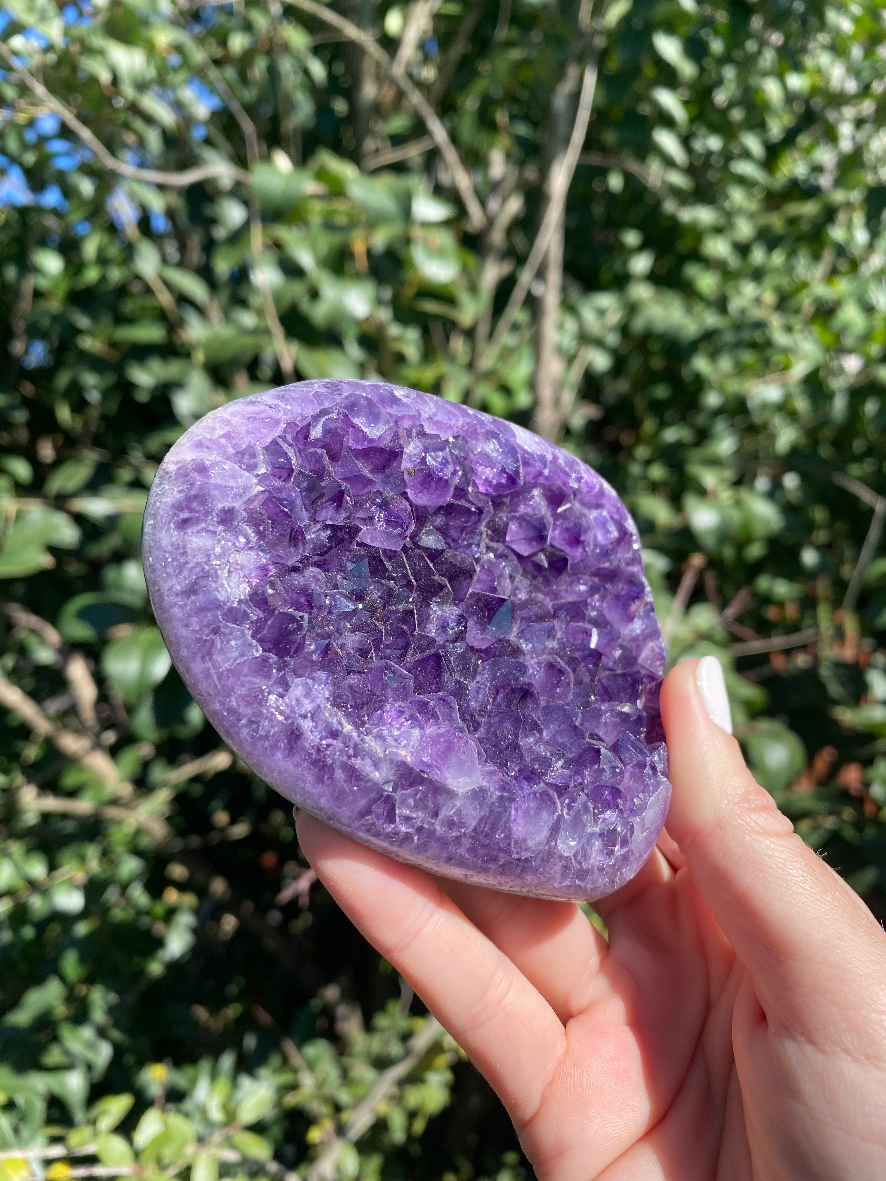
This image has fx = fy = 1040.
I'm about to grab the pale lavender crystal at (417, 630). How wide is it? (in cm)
7.9 centimetres

